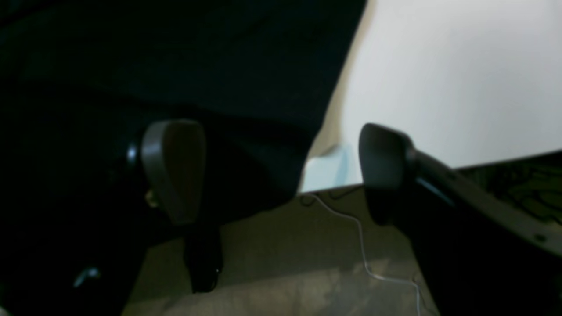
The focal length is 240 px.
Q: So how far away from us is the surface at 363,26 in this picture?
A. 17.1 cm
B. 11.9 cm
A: B
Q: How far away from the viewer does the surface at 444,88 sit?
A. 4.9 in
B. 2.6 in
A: A
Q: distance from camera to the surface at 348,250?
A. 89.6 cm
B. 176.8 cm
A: A
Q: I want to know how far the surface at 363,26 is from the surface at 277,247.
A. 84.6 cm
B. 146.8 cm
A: A
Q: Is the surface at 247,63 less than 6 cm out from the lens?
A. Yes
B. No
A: B
